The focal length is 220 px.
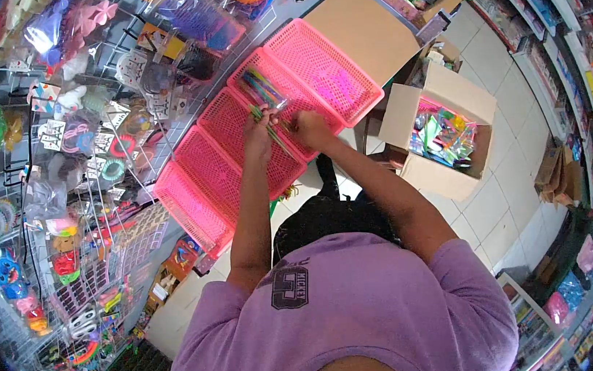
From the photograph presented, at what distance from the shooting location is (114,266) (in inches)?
25.87

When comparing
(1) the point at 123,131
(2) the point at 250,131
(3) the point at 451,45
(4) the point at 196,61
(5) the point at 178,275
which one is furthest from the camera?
(5) the point at 178,275

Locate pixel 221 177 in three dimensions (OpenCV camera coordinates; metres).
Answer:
(-0.214, -0.023, 0.612)

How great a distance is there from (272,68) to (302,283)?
52.2 centimetres

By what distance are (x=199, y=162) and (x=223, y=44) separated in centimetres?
36.2

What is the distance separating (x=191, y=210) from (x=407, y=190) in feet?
2.002

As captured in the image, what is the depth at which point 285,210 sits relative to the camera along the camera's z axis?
1296 millimetres

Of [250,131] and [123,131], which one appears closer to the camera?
[123,131]

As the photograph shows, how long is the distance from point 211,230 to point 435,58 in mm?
1375

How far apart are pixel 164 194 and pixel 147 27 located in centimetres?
55.9

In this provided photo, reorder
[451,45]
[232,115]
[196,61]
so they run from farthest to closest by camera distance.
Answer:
[451,45] > [232,115] > [196,61]

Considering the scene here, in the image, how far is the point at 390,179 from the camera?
38.1cm

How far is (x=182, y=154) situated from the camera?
0.596 m

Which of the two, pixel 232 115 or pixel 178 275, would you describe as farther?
pixel 178 275

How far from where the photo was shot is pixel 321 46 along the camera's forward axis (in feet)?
1.683

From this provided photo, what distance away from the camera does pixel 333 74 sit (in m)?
0.528

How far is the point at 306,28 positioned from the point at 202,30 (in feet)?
1.154

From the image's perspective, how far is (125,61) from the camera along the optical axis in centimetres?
20.3

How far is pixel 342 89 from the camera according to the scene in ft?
1.735

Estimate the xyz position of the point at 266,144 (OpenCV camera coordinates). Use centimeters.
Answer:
(-6.0, -8.0, 43.3)

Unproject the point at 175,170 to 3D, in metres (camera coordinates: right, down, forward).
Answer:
(-0.372, -0.042, 0.617)

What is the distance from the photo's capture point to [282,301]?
0.752 feet
